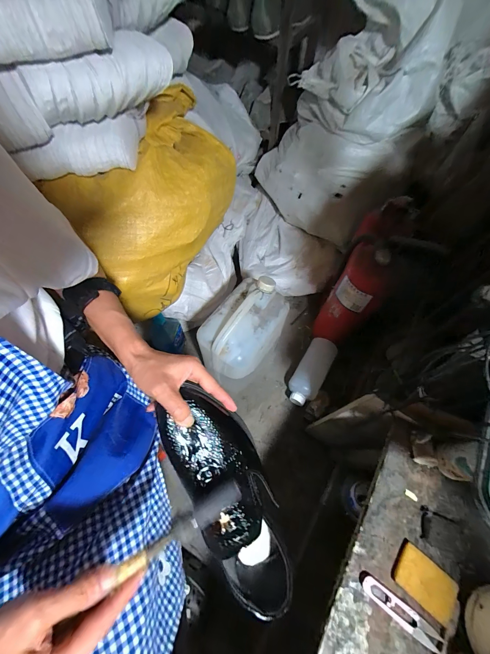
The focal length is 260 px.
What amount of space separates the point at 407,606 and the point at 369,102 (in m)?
0.958

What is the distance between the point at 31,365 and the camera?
0.227 m

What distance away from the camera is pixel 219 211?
59.5 cm

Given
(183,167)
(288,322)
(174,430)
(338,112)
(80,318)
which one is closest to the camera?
(174,430)

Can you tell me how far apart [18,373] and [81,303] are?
0.395 feet

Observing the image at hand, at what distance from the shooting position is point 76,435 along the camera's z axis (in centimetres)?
32.7

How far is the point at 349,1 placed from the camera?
598 millimetres

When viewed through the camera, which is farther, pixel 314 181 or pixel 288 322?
pixel 288 322

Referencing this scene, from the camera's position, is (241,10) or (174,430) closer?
(174,430)

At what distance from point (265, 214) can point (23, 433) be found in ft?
2.831

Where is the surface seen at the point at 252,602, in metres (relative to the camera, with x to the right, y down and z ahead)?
(0.008, 0.316, 0.298)

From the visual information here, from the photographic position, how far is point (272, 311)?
635 mm

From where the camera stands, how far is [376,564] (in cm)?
34.6

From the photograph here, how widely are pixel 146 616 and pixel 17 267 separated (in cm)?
36.2

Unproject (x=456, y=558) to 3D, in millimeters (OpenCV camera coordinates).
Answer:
(284, 312, 350)

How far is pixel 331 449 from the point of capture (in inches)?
28.18

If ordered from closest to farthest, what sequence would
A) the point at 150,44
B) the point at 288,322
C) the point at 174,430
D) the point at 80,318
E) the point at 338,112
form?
the point at 174,430 < the point at 80,318 < the point at 150,44 < the point at 338,112 < the point at 288,322

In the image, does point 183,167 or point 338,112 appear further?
point 338,112

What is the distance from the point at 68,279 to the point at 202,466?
0.828ft

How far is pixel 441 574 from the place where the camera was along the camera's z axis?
339 millimetres

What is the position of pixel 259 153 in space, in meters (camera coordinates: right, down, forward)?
(0.060, -0.712, 1.068)

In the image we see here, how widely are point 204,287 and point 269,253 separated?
0.918ft

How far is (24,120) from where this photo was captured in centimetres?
35.7
